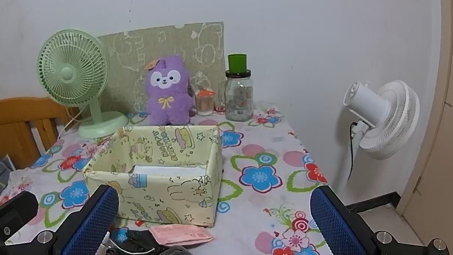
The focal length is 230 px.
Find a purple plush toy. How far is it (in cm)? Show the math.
Position in the image: (170, 103)
Edge pixels: (146, 91), (188, 89)
Span in pixels = √((188 - 146)² + (91 - 89)²) = 42 px
Actual span ≈ 12.7 cm
Depth = focal length · actual span / span in pixels = 230 · 12.7 / 42 = 69.5 cm
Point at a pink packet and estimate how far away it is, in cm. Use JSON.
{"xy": [173, 234], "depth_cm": 26.6}
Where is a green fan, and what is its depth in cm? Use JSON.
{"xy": [72, 59], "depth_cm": 49.3}
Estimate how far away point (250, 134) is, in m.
0.591
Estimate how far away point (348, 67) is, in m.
0.753
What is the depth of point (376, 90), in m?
0.789
